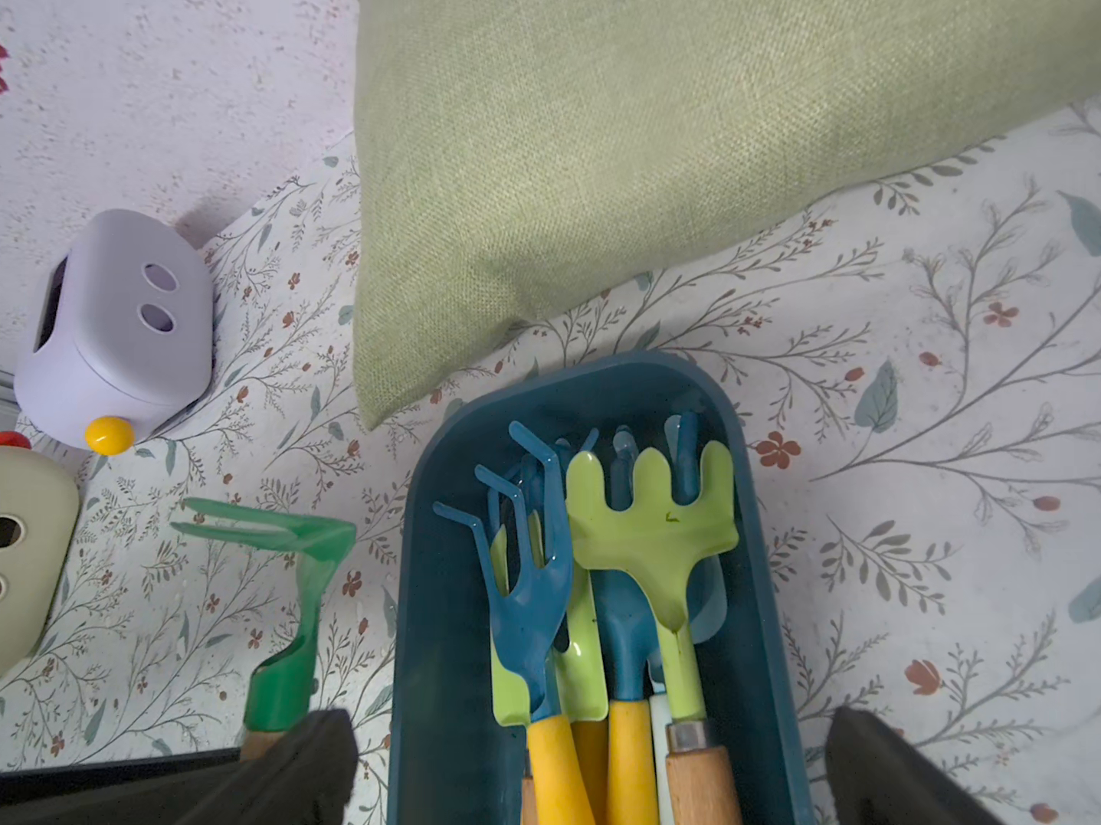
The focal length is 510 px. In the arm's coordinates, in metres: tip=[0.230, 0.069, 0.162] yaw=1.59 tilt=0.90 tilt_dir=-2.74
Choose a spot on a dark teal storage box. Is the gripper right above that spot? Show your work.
Dark teal storage box: at (454, 757)
Spot straight below the gripper: (739, 694)
Error right in the image ≈ -0.127 m
Error up in the image ≈ -0.029 m
Image right, in the arm's axes = (cos(yaw), sin(yaw)) = (cos(1.59), sin(1.59)) = (-0.019, 1.000)
Image up, in the arm's axes = (-sin(yaw), cos(yaw)) = (-1.000, -0.019)
Move = error right * image right + error up * image up = -0.127 * (-0.019, 1.000) + (-0.029) * (-1.000, -0.019) = (0.031, -0.126) m
Goal = tip + move = (0.230, 0.069) + (0.031, -0.126) = (0.261, -0.057) m
Distance to move = sqrt(0.031^2 + (-0.126)^2) = 0.130 m
Lined up (within 0.02 m)? 0.130 >= 0.02, so no
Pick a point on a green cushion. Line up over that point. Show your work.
Green cushion: at (582, 142)
Spot straight below the gripper: (739, 694)
Error right in the image ≈ -0.027 m
Error up in the image ≈ 0.200 m
Image right, in the arm's axes = (cos(yaw), sin(yaw)) = (cos(1.59), sin(1.59)) = (-0.019, 1.000)
Image up, in the arm's axes = (-sin(yaw), cos(yaw)) = (-1.000, -0.019)
Move = error right * image right + error up * image up = -0.027 * (-0.019, 1.000) + 0.200 * (-1.000, -0.019) = (-0.199, -0.031) m
Goal = tip + move = (0.230, 0.069) + (-0.199, -0.031) = (0.031, 0.038) m
Distance to move = sqrt((-0.199)^2 + (-0.031)^2) = 0.201 m
Lined up before the move (within 0.02 m)? 0.201 >= 0.02, so no
